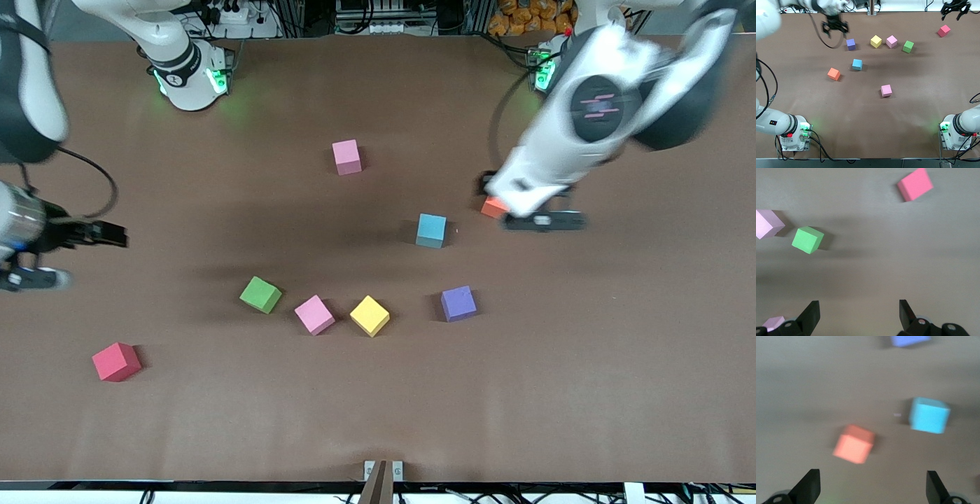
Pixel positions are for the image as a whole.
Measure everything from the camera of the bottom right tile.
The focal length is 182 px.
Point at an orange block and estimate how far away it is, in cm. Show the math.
Pixel: (853, 444)
Edge pixels: (848, 461), (861, 427)
Apparent size = sqrt((861 - 848)**2 + (461 - 427)**2) = 36 px
Real size ~ 8.5 cm
Depth = focal length * real size / apparent size = 182 * 8.5 / 36 = 43.0 cm
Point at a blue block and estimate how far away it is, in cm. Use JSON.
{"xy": [929, 415], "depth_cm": 37.1}
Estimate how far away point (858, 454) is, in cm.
41.9
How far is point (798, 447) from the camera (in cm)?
47.3
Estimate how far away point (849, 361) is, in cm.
40.0
